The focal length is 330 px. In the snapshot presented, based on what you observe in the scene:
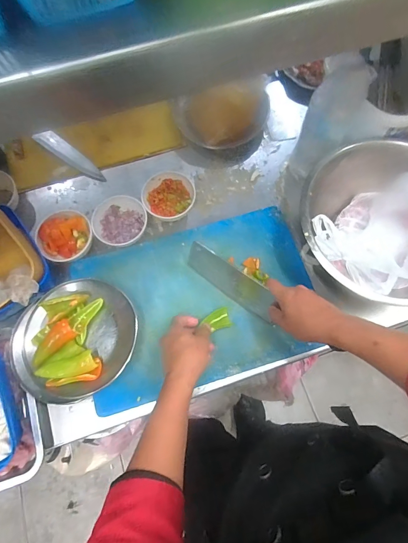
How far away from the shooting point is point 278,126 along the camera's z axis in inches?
30.01

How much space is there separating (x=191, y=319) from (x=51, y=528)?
130.6 centimetres

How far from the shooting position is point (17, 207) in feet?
2.250

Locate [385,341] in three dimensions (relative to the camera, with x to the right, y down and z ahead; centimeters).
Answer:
(22.4, 8.6, 40.3)

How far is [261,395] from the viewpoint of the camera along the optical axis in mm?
758

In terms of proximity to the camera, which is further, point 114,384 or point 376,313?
point 376,313

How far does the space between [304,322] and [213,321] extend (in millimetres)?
185

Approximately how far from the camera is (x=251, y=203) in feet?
2.340

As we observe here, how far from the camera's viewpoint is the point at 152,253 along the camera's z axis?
0.649 m

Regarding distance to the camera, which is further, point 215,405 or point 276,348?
point 215,405

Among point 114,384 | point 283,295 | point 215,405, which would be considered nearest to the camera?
point 283,295

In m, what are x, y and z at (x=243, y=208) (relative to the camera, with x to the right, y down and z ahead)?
(0.087, -0.138, 0.710)

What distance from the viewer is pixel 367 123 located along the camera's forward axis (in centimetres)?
58.1

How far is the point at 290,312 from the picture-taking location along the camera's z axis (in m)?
0.494

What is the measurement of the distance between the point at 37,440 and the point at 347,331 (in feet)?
1.690

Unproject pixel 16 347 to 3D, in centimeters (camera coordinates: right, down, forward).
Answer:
(-32.6, 13.2, 56.5)

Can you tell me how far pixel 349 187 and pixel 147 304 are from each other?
0.493 meters

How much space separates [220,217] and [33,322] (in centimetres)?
41.7

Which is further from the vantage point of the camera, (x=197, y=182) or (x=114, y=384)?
(x=197, y=182)

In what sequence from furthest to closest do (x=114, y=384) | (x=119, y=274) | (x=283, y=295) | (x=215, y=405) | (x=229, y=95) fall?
1. (x=215, y=405)
2. (x=229, y=95)
3. (x=119, y=274)
4. (x=114, y=384)
5. (x=283, y=295)

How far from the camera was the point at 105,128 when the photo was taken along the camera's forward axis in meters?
0.729

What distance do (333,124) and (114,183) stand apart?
1.496ft

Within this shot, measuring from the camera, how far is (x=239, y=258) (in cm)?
64.0
